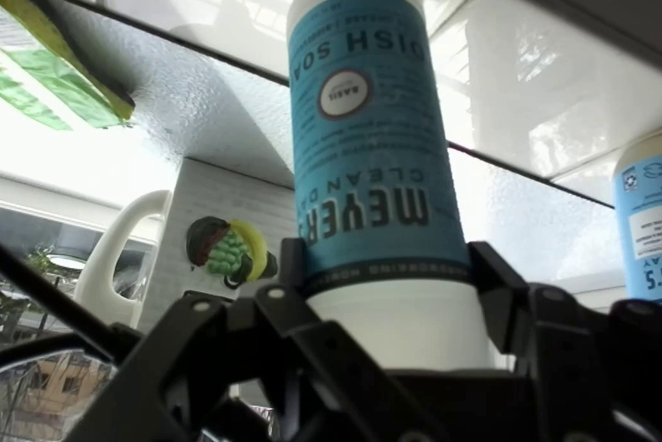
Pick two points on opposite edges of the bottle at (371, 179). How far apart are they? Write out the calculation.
Physical size ≈ 5.6 cm
Endpoints: (295, 195), (449, 164)
Apparent size = sqrt((449 - 295)^2 + (195 - 164)^2) = 157 px
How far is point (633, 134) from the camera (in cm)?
27.4
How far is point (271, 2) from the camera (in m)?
0.222
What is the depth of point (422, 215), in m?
0.148
